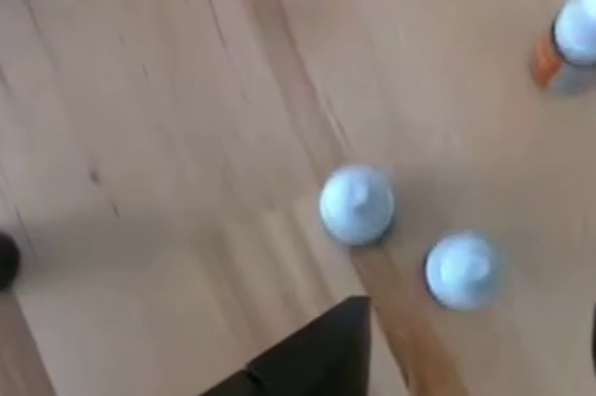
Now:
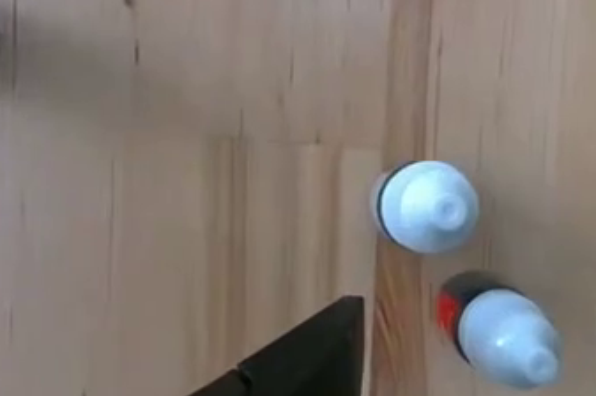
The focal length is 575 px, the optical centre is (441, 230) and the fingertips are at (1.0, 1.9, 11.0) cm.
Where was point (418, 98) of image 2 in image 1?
[329, 141]
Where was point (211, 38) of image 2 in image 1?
[162, 174]
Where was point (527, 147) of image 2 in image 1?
[427, 133]
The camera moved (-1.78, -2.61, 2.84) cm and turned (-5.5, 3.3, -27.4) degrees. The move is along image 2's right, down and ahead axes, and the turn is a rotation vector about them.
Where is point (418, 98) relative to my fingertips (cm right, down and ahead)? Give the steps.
Match in image 1: (329, 141)
Lens distortion: small
Without the rotation = (329, 141) rotated by (5.5, -3.3, 27.4) degrees = (361, 33)
Disparity in y = 33 - 98 = -65 px
Pixels from centre = 33 - 230 = -197 px
Depth = (focal length * move down - pixels from centre * move ahead) / disparity = (575 * (-2.61) - (-197) * 2.84) / (-65) = (-1500.75 - (-559.48)) / (-65) = -941.27 / (-65) = 14.5 cm
Right of the camera = (x - centre x) * depth / focal length = (418 - 441) * 14.5 / 575 = -0.6 cm
Down from the camera = (y - centre y) * depth / focal length = (98 - 230) * 14.5 / 575 = -3.3 cm
From the fingertips = (right, down, depth) - fingertips = (-0.6, -3.3, 14.5) - (1.0, 1.9, 11.0) = (-1.6, -5.2, 3.5) cm
Between the fingers? no
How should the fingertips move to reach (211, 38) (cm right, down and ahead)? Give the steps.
Match in image 1: (162, 174)
Lens distortion: small
Without the rotation = (162, 174) rotated by (5.5, -3.3, 27.4) degrees = (188, -21)
Disparity in y = -21 - 38 = -59 px
Pixels from centre = -21 - 230 = -251 px
Depth = (focal length * move down - pixels from centre * move ahead) / disparity = (575 * (-2.61) - (-251) * 2.84) / (-59) = (-1500.75 - (-712.84)) / (-59) = -787.91 / (-59) = 13.4 cm
Right of the camera = (x - centre x) * depth / focal length = (211 - 441) * 13.4 / 575 = -5.4 cm
Down from the camera = (y - centre y) * depth / focal length = (38 - 230) * 13.4 / 575 = -4.5 cm
From the fingertips = (right, down, depth) - fingertips = (-5.4, -4.5, 13.4) - (1.0, 1.9, 11.0) = (-6.4, -6.4, 2.4) cm
Between the fingers? no
